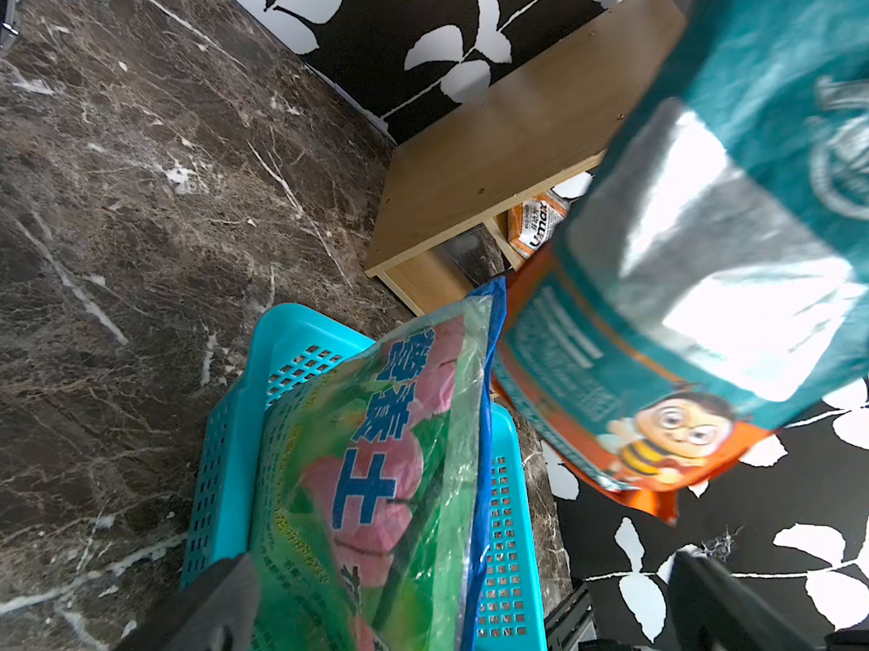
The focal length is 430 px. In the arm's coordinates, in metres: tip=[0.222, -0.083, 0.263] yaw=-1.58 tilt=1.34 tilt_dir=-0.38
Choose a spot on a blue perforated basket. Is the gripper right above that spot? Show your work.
Blue perforated basket: pixel (300, 343)
Going straight down, the gripper lands at: (17, 636)
Offset right in the picture ≈ 0.039 m
Offset up in the picture ≈ 0.146 m
Picture right, in the arm's axes = (cos(yaw), sin(yaw)) = (cos(-1.58), sin(-1.58)) = (-0.009, -1.000)
Picture up, in the arm's axes = (-sin(yaw), cos(yaw)) = (1.000, -0.009)
Move = offset right × picture right + offset up × picture up = 0.039 × (-0.009, -1.000) + 0.146 × (1.000, -0.009) = (0.146, -0.040) m
Goal = tip + move = (0.222, -0.083) + (0.146, -0.040) = (0.368, -0.123) m
Distance to move = √(0.146² + (-0.040)²) = 0.151 m
Lined up (within 0.02 m)? 0.151 ≥ 0.02, so no
